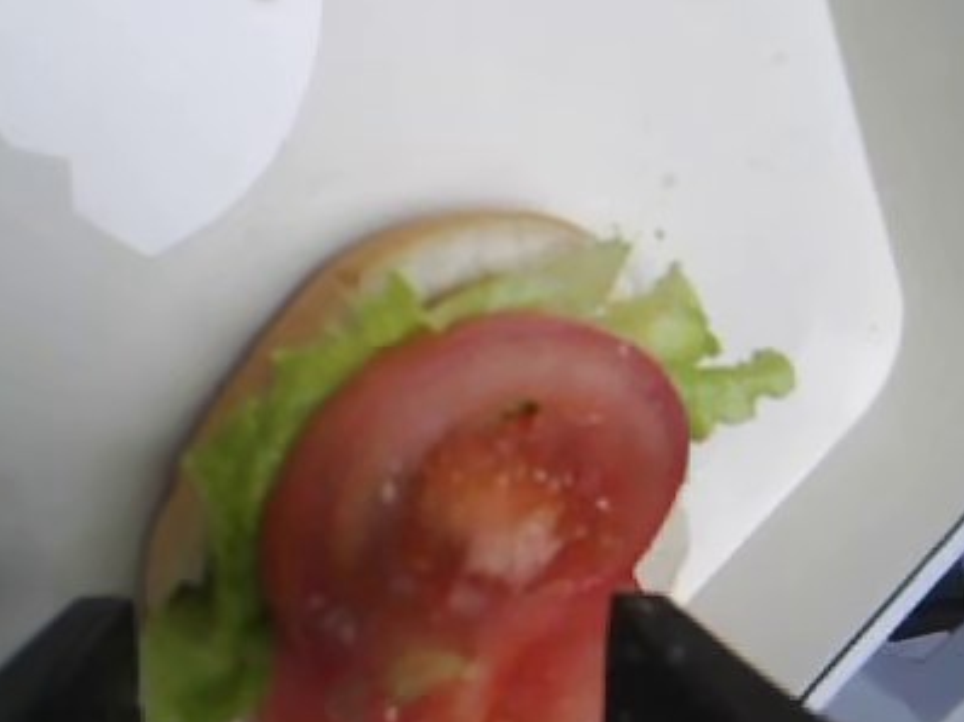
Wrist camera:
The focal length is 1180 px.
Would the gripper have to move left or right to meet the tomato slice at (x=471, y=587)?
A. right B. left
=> A.
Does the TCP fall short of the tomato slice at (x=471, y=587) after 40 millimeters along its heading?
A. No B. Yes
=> A.
